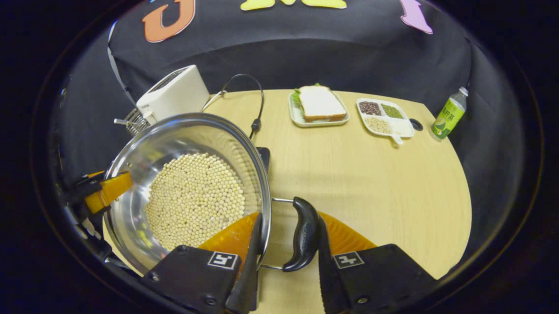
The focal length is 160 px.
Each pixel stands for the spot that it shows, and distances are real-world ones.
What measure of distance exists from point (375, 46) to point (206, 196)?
0.704 meters

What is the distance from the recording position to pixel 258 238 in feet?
0.324

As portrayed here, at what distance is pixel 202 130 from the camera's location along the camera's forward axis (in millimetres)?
194

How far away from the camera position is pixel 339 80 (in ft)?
1.728

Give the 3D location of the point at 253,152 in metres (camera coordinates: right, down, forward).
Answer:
(-0.024, -0.005, 0.147)

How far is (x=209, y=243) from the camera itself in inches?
3.14

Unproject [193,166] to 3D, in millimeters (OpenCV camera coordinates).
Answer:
(-129, 16, 215)

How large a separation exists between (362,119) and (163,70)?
2.605 ft

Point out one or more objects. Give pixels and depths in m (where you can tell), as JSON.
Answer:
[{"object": "sandwich plate", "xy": [318, 104], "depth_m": 0.368}, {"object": "cooktop", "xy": [264, 156]}, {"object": "divided snack tray", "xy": [385, 116], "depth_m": 0.357}, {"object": "green bottle", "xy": [447, 114]}]

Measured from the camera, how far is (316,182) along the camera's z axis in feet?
0.962

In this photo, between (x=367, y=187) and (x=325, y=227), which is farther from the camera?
(x=367, y=187)

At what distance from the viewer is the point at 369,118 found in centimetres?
36.1

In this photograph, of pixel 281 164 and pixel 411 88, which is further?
pixel 411 88

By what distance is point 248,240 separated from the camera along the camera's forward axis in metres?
0.090

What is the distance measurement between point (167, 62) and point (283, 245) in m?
0.803

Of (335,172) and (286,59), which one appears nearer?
(335,172)

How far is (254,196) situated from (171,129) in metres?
0.166

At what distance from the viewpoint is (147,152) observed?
0.626ft
